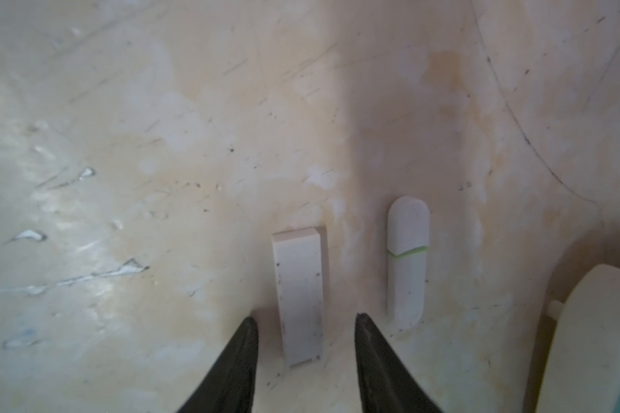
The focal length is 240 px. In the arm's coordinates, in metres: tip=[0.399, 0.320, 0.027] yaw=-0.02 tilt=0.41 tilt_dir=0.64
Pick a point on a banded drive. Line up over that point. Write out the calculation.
Banded drive: at (407, 260)
Going straight down, the gripper lands at: (302, 319)
Gap right in the image ≈ 0.046 m
Gap up in the image ≈ 0.021 m
Image right, in the arm's axes = (cos(yaw), sin(yaw)) = (cos(-0.02), sin(-0.02)) = (1.000, -0.020)
Image up, in the arm's axes = (-sin(yaw), cos(yaw)) = (0.020, 1.000)
Move = gap right × image right + gap up × image up = 0.046 × (1.000, -0.020) + 0.021 × (0.020, 1.000) = (0.046, 0.020) m
New position = tip + move = (0.399, 0.320) + (0.046, 0.020) = (0.445, 0.340) m
Distance to move = √(0.046² + 0.020²) = 0.050 m
Lined up before moving (within 0.02 m)? 0.050 ≥ 0.02, so no
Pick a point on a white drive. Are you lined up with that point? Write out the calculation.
White drive: at (299, 279)
Going straight down, the gripper lands at: (302, 319)
Gap right in the image ≈ -0.002 m
Gap up in the image ≈ 0.020 m
Image right, in the arm's axes = (cos(yaw), sin(yaw)) = (cos(-0.02), sin(-0.02)) = (1.000, -0.020)
Image up, in the arm's axes = (-sin(yaw), cos(yaw)) = (0.020, 1.000)
Move = gap right × image right + gap up × image up = -0.002 × (1.000, -0.020) + 0.020 × (0.020, 1.000) = (-0.002, 0.020) m
New position = tip + move = (0.399, 0.320) + (-0.002, 0.020) = (0.397, 0.340) m
Distance to move = √((-0.002)² + 0.020²) = 0.02010 m
Lined up (within 0.02 m)? 0.02010 ≥ 0.02, so no
